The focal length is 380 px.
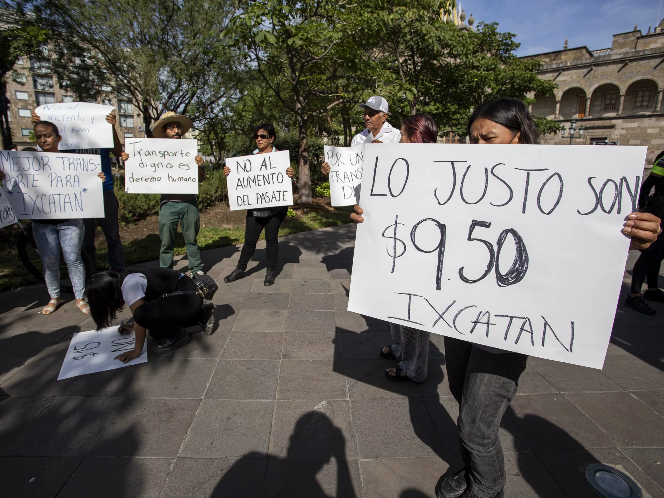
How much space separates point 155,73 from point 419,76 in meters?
8.62

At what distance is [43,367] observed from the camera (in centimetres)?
295

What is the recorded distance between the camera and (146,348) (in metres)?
3.20

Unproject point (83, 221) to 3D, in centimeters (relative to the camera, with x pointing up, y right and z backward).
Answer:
(30, -278, -416)

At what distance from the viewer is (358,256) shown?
1896 millimetres

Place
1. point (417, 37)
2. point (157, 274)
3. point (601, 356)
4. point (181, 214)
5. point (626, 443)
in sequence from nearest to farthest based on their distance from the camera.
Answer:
1. point (601, 356)
2. point (626, 443)
3. point (157, 274)
4. point (181, 214)
5. point (417, 37)

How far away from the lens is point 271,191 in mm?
4698

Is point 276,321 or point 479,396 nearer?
point 479,396

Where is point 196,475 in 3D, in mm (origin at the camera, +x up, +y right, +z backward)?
(-1185, -710, -1963)

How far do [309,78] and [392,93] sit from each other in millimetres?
2711

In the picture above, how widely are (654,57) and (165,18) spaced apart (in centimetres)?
4198

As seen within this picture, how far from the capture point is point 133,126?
63060mm

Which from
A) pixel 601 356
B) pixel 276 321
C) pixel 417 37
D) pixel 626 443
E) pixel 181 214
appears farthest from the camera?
pixel 417 37

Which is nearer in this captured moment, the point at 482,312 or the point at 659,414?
the point at 482,312

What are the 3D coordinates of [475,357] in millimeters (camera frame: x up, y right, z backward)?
(-477, 631, -1687)

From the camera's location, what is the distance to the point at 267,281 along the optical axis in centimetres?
492

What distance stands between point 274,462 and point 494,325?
4.51 feet

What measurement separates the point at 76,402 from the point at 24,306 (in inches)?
95.8

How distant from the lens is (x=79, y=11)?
35.5 ft

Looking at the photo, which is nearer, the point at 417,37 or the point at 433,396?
the point at 433,396

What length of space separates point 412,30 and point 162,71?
26.8ft

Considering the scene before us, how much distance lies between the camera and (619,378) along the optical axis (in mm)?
3007

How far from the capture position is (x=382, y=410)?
2497mm
